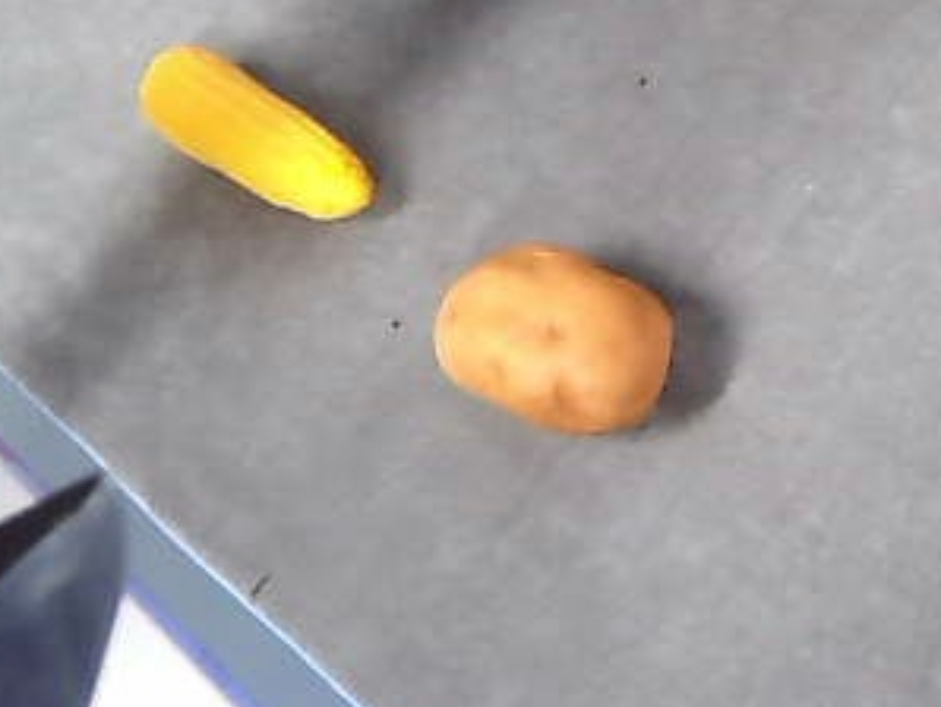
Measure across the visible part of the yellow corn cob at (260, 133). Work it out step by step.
True span ~ 4.1 cm
Edge pixels: (233, 180), (282, 96)
Span in the image = sqrt((282 - 233)**2 + (180 - 96)**2) = 97 px
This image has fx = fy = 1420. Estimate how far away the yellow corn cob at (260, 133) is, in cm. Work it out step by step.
Depth = focal length * true span / span in the image = 1420 * 4.1 / 97 = 60.0 cm
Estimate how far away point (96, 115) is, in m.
0.681
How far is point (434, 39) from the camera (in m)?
0.625
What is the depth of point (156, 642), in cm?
55.2
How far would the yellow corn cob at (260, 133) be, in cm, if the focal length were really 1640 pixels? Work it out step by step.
Depth = focal length * true span / span in the image = 1640 * 4.1 / 97 = 69.3 cm
